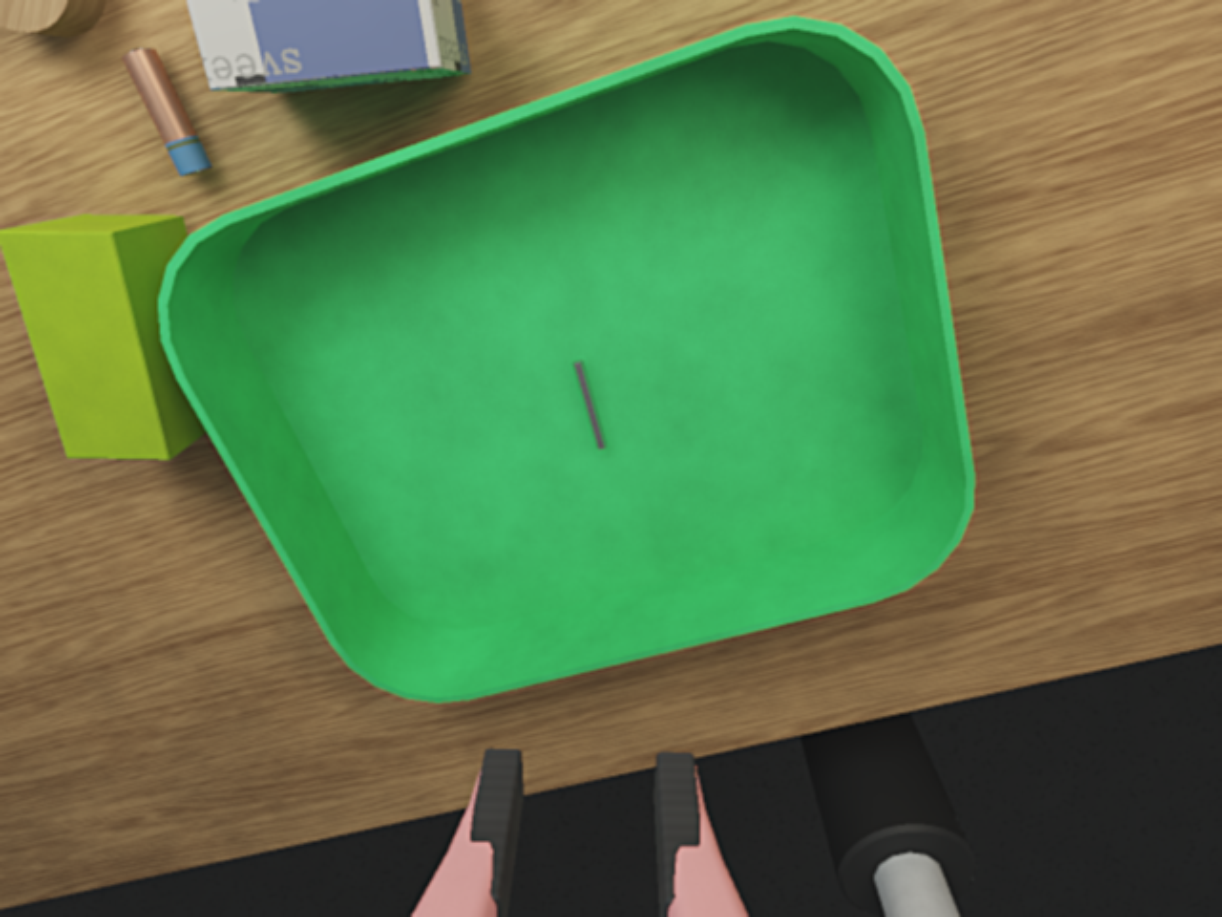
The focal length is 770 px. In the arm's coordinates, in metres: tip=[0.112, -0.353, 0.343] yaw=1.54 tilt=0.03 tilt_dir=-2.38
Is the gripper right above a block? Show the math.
Block: pixel (104, 331)
Going straight down, the gripper lands at: (618, 353)
Gap right in the picture ≈ -0.220 m
Gap up in the picture ≈ 0.019 m
Picture right, in the arm's axes = (cos(yaw), sin(yaw)) = (cos(1.54), sin(1.54)) = (0.031, 1.000)
Picture up, in the arm's axes = (-sin(yaw), cos(yaw)) = (-1.000, 0.031)
Move = gap right × picture right + gap up × picture up = -0.220 × (0.031, 1.000) + 0.019 × (-1.000, 0.031) = (-0.026, -0.219) m
New position = tip + move = (0.112, -0.353) + (-0.026, -0.219) = (0.086, -0.572) m
Distance to move = √((-0.026)² + (-0.219)²) = 0.221 m
Lined up (within 0.02 m)? 0.221 ≥ 0.02, so no
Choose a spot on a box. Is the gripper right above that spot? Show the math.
Box: pixel (327, 42)
Going straight down, the gripper lands at: (618, 353)
Gap right in the picture ≈ -0.108 m
Gap up in the picture ≈ 0.131 m
Picture right, in the arm's axes = (cos(yaw), sin(yaw)) = (cos(1.54), sin(1.54)) = (0.031, 1.000)
Picture up, in the arm's axes = (-sin(yaw), cos(yaw)) = (-1.000, 0.031)
Move = gap right × picture right + gap up × picture up = -0.108 × (0.031, 1.000) + 0.131 × (-1.000, 0.031) = (-0.134, -0.104) m
New position = tip + move = (0.112, -0.353) + (-0.134, -0.104) = (-0.022, -0.457) m
Distance to move = √((-0.134)² + (-0.104)²) = 0.170 m
Lined up (within 0.02 m)? 0.170 ≥ 0.02, so no
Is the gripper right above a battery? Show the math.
Battery: pixel (167, 111)
Going straight down, the gripper lands at: (618, 353)
Gap right in the picture ≈ -0.197 m
Gap up in the picture ≈ 0.106 m
Picture right, in the arm's axes = (cos(yaw), sin(yaw)) = (cos(1.54), sin(1.54)) = (0.031, 1.000)
Picture up, in the arm's axes = (-sin(yaw), cos(yaw)) = (-1.000, 0.031)
Move = gap right × picture right + gap up × picture up = -0.197 × (0.031, 1.000) + 0.106 × (-1.000, 0.031) = (-0.112, -0.194) m
New position = tip + move = (0.112, -0.353) + (-0.112, -0.194) = (0.000, -0.547) m
Distance to move = √((-0.112)² + (-0.194)²) = 0.224 m
Lined up (within 0.02 m)? 0.224 ≥ 0.02, so no
